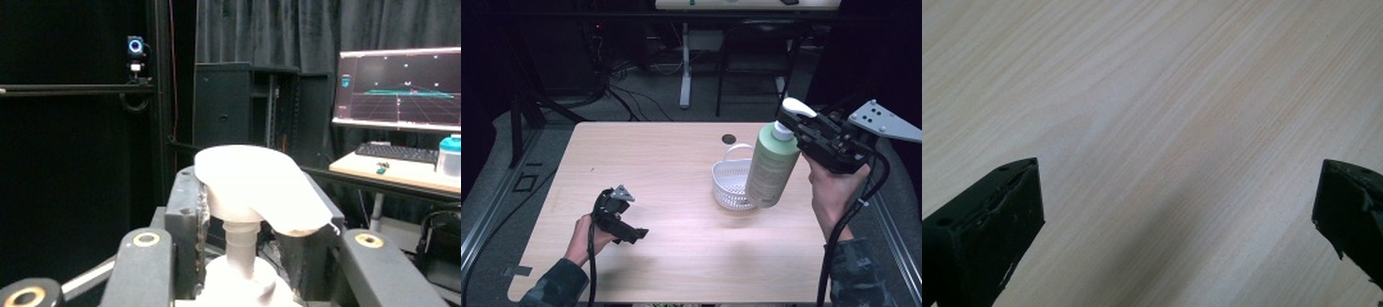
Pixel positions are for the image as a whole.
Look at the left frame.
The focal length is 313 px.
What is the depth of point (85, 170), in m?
1.49
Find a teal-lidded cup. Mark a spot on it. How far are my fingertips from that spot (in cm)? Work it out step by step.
Where the fingertips would meet: at (237, 196), depth ≈ 11.2 cm
Teal-lidded cup: at (454, 154), depth ≈ 103.5 cm
Ahead = object depth − fingertip depth = 103.5 − 11.2 = 92.3 cm
Right of the fingertips ≈ 80.1 cm
Down from the fingertips ≈ -7.2 cm
Distance = √(ahead² + right² + down²) = √(92.3² + 80.1² + (-7.2)²) = 122.4 cm
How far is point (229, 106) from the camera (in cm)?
171.9
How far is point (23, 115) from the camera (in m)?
1.20
